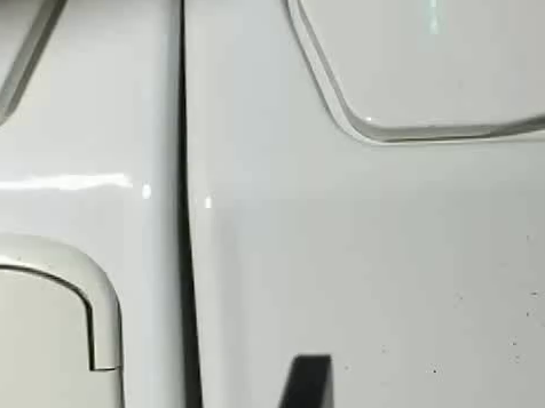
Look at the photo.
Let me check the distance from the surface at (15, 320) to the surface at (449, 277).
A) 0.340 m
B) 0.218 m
B)
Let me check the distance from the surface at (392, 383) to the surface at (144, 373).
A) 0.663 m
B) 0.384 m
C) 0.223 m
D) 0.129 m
D)
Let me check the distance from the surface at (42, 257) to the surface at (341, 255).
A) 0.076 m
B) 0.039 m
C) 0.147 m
C)
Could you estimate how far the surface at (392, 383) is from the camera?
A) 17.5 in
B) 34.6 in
A)
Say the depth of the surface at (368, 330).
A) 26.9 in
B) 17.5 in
B)
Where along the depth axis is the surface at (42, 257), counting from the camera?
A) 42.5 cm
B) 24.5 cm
A)
